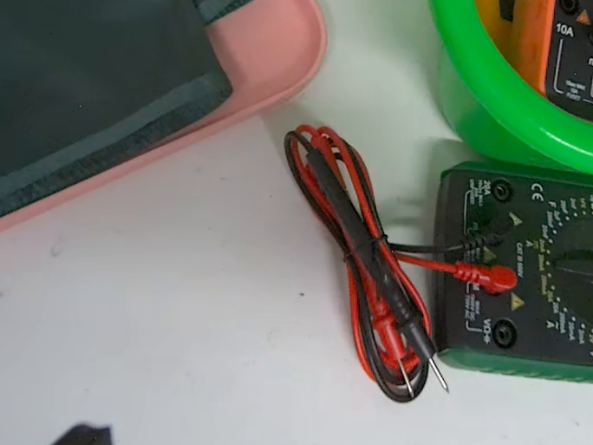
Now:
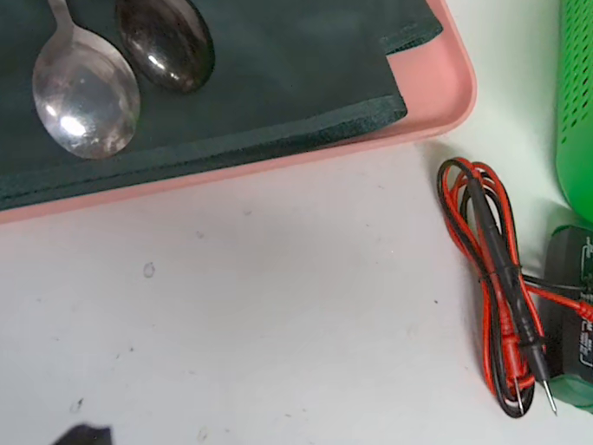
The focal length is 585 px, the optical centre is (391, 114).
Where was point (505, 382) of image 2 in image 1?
[386, 367]
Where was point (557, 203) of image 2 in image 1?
[445, 138]
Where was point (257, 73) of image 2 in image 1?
[43, 87]
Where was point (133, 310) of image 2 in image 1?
out of view
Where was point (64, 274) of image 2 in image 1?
out of view
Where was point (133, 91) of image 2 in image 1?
out of view
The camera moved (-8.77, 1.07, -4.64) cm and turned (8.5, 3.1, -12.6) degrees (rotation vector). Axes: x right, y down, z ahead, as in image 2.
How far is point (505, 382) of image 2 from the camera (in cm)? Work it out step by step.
In image 1: (386, 367)
Lens distortion: small, but non-square pixels can throw off triangulation
Depth by eye ≈ 25.6 cm
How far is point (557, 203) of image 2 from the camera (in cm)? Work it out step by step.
In image 1: (445, 138)
Lens distortion: small
Without the rotation = (445, 138) rotated by (-8.5, -3.1, 12.6) degrees = (398, 233)
Shift in x = 398 − 557 = -159 px
Pixels from centre = 398 − 391 = 7 px
Depth = (focal length × move right − pixels from centre × move ahead) / shift = (585 × (-8.77) − 7 × (-4.64)) / (-159) = (-5130.45 − (-32.48)) / (-159) = -5097.97 / (-159) = 32.1 cm
